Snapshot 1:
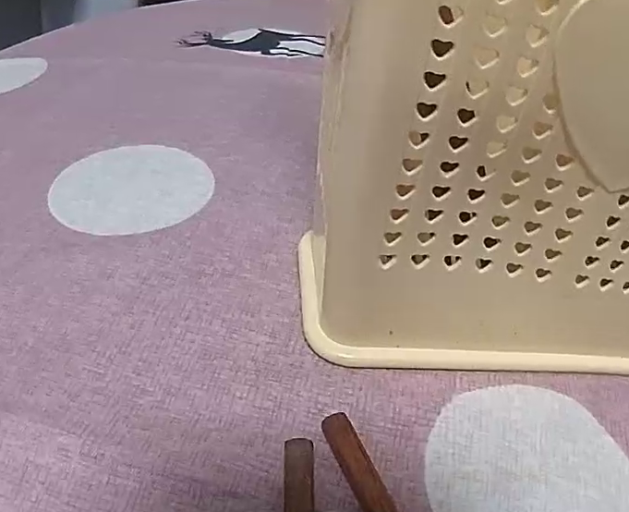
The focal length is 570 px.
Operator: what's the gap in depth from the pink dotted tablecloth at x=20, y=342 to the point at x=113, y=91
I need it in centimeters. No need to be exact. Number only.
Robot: 14
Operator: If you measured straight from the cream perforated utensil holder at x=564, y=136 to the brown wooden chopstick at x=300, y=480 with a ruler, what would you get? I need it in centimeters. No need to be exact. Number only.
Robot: 10
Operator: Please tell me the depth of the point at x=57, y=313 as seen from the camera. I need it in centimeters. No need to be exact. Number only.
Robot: 17
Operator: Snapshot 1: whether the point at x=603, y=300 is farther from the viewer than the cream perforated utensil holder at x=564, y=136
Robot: yep
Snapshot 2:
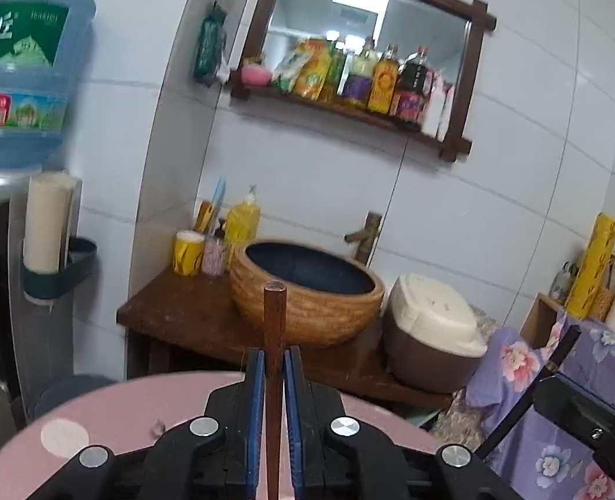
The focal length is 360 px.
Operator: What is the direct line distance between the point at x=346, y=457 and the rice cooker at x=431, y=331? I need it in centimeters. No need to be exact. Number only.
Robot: 65
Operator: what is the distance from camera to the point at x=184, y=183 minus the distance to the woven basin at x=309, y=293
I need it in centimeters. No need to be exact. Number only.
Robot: 24
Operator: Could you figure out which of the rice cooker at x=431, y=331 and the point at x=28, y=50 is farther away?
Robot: rice cooker at x=431, y=331
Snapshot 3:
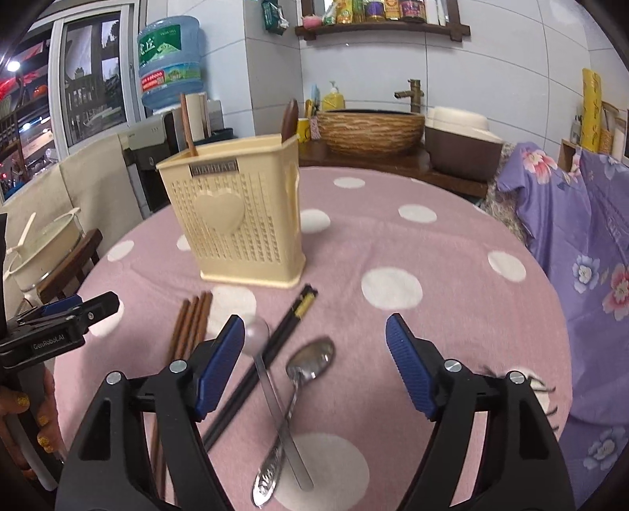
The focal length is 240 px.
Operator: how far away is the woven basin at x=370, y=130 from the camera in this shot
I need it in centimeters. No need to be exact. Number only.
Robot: 62
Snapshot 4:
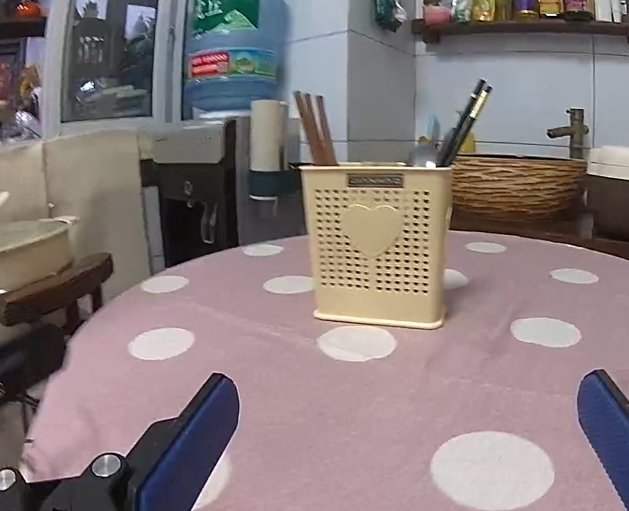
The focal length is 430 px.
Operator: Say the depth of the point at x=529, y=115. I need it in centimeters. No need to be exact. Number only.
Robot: 111
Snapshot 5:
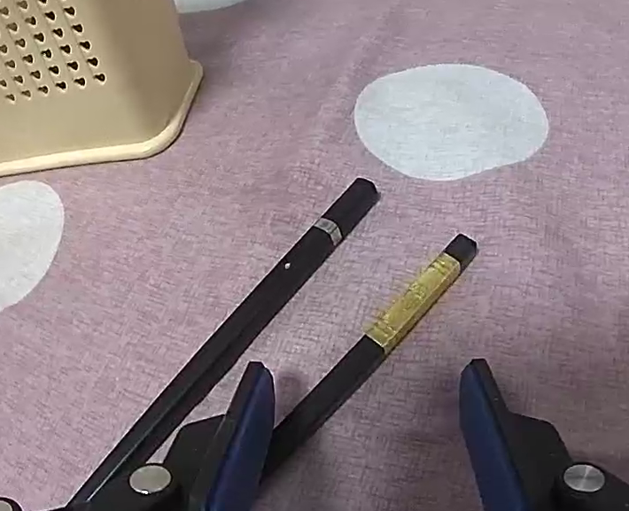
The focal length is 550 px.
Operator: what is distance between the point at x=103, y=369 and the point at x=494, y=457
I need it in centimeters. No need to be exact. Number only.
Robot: 11
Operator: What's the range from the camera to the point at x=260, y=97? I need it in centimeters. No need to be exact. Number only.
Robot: 21
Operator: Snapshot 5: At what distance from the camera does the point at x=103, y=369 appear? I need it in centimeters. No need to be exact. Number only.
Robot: 15
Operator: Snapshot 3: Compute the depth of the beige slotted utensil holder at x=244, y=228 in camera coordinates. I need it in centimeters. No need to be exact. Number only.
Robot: 23
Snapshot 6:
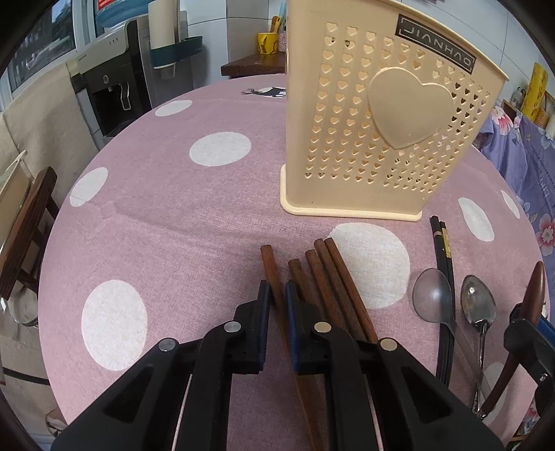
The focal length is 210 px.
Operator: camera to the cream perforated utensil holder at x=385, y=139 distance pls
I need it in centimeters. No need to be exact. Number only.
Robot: 10
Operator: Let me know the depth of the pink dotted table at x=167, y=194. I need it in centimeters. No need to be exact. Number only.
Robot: 17
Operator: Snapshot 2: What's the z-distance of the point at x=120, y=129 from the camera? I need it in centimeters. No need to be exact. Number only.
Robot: 65
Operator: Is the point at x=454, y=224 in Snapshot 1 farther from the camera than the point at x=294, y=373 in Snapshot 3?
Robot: nope
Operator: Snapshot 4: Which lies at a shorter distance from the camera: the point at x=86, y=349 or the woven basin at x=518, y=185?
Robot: point at x=86, y=349
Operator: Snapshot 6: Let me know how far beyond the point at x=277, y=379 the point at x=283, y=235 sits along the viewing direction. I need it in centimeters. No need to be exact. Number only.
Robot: 5
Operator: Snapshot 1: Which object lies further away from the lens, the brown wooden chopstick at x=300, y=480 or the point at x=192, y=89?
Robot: point at x=192, y=89
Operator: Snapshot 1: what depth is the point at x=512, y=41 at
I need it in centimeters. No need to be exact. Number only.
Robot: 10
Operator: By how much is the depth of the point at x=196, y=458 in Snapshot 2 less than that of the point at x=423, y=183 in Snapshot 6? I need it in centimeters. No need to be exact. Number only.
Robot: 7
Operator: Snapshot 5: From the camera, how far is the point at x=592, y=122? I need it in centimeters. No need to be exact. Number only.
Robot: 17
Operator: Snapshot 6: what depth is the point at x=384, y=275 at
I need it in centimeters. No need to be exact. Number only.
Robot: 13
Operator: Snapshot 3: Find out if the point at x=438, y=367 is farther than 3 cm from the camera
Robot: yep
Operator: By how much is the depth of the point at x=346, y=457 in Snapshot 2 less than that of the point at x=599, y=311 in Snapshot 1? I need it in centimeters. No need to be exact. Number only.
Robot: 9
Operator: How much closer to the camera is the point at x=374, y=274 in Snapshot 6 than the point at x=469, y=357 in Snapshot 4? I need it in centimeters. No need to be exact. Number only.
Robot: 20
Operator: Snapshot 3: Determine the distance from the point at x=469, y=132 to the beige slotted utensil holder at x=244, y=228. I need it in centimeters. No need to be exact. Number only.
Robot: 56
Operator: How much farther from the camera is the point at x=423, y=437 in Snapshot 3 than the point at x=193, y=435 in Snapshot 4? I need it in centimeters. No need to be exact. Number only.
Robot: 4
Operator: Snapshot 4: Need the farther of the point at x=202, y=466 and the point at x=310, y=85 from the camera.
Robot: point at x=310, y=85
